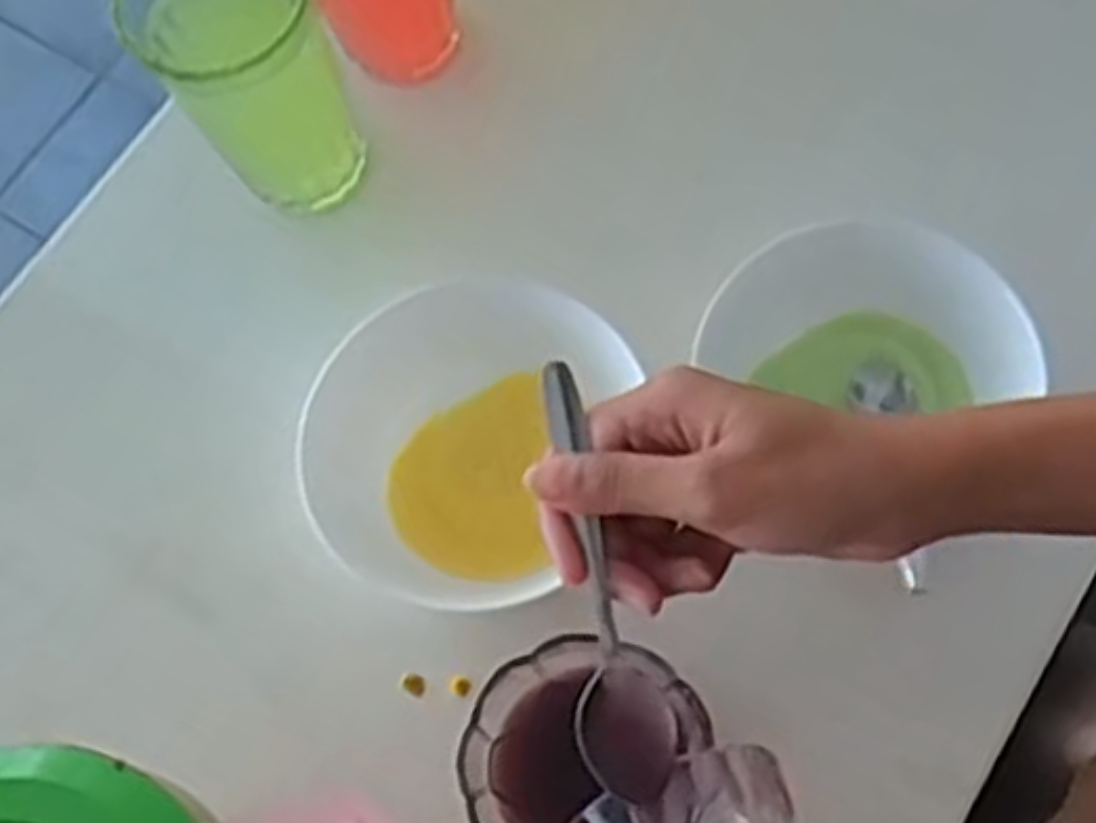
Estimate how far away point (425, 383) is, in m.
0.557
